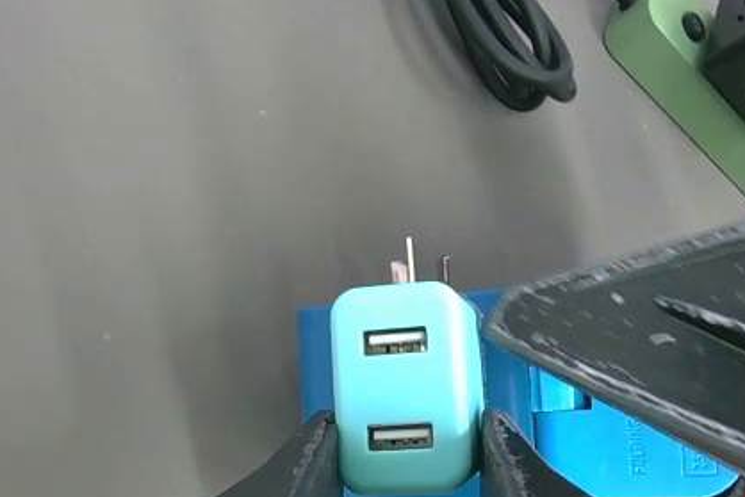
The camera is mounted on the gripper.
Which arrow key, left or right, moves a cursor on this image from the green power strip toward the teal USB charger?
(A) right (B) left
(B)
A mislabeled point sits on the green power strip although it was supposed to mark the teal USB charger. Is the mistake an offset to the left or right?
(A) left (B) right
(B)
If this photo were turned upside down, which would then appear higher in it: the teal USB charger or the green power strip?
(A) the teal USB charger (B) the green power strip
(A)
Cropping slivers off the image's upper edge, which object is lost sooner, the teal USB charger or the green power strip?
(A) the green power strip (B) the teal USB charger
(A)
